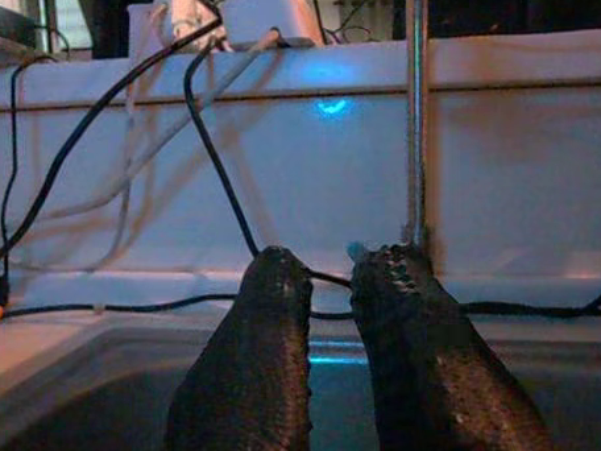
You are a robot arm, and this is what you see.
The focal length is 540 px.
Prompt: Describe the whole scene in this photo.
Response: Two dark, textured gripper fingers reach up from the bottom of the view over what looks like a sink or basin with a pale rim. Behind them is a pale upright panel with black and white cables hanging across it and a vertical metal pole on the right. A blue light glows on the panel, and more clutter sits along the top.

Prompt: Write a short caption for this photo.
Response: A robot gripper's dark fingers reach toward a pale panel draped with cables.

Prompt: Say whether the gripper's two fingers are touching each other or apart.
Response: The two fingers are apart, with a gap between their tips.

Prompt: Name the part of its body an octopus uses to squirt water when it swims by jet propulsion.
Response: An octopus squirts water through its siphon, also called a funnel.

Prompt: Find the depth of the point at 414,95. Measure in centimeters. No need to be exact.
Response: The point at 414,95 sits 39 centimeters from the camera.

